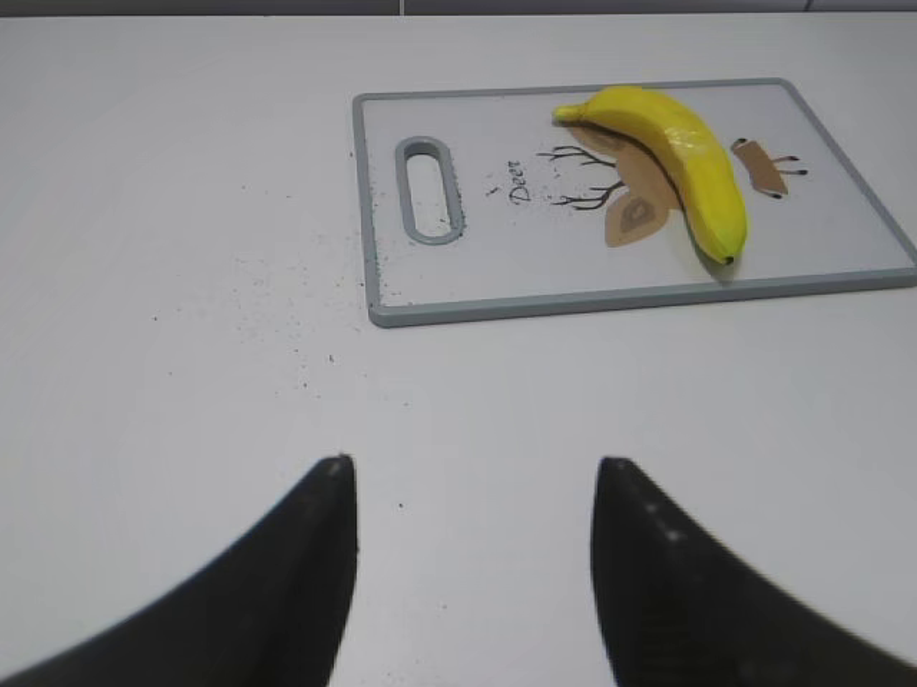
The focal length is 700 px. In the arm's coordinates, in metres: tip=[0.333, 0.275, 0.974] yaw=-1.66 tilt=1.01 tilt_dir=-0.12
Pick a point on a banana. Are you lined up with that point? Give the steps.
Banana: at (651, 118)
Where the gripper would land if lowered vertically: below the image
Offset right in the image ≈ 0.133 m
Offset up in the image ≈ 0.361 m
Image right, in the arm's axes = (cos(yaw), sin(yaw)) = (cos(-1.66), sin(-1.66)) = (-0.089, -0.996)
Image up, in the arm's axes = (-sin(yaw), cos(yaw)) = (0.996, -0.089)
Move = offset right × image right + offset up × image up = 0.133 × (-0.089, -0.996) + 0.361 × (0.996, -0.089) = (0.348, -0.165) m
New position = tip + move = (0.333, 0.275) + (0.348, -0.165) = (0.681, 0.110) m
Distance to move = √(0.348² + (-0.165)²) = 0.385 m
Lined up (within 0.02 m)? 0.385 ≥ 0.02, so no
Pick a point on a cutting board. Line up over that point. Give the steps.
Cutting board: at (552, 221)
Where the gripper would land if lowered vertically: below the image
Offset right in the image ≈ 0.066 m
Offset up in the image ≈ 0.295 m
Image right, in the arm's axes = (cos(yaw), sin(yaw)) = (cos(-1.66), sin(-1.66)) = (-0.089, -0.996)
Image up, in the arm's axes = (-sin(yaw), cos(yaw)) = (0.996, -0.089)
Move = offset right × image right + offset up × image up = 0.066 × (-0.089, -0.996) + 0.295 × (0.996, -0.089) = (0.288, -0.092) m
New position = tip + move = (0.333, 0.275) + (0.288, -0.092) = (0.621, 0.183) m
Distance to move = √(0.288² + (-0.092)²) = 0.302 m
Lined up before the move (within 0.02 m)? 0.302 ≥ 0.02, so no
